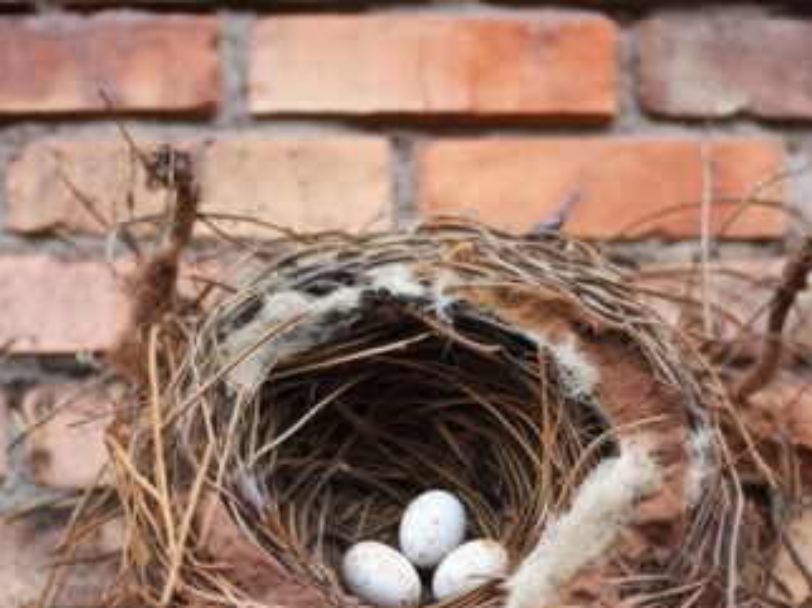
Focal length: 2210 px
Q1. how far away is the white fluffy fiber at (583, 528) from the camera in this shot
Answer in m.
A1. approx. 1.063 m

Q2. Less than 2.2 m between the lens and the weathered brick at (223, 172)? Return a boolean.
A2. true

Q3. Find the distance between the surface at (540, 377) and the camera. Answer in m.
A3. approx. 1.124 m

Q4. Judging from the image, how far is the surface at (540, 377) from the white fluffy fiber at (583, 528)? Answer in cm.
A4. approx. 10.0 cm

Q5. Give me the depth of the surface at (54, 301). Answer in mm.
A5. approx. 1221 mm

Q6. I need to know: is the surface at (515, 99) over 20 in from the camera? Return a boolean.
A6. true

